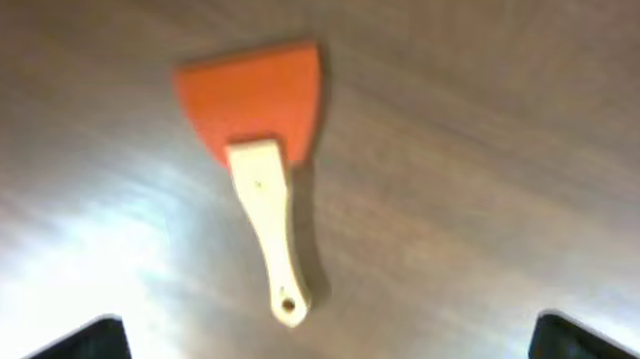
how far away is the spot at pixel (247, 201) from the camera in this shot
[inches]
11.1
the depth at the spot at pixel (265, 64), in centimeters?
26.4
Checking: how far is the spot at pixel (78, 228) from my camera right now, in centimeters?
34.9
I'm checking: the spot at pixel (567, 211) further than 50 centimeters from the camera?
no
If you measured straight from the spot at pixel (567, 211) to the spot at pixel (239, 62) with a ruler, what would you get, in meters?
0.219
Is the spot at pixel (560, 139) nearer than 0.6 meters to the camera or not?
yes
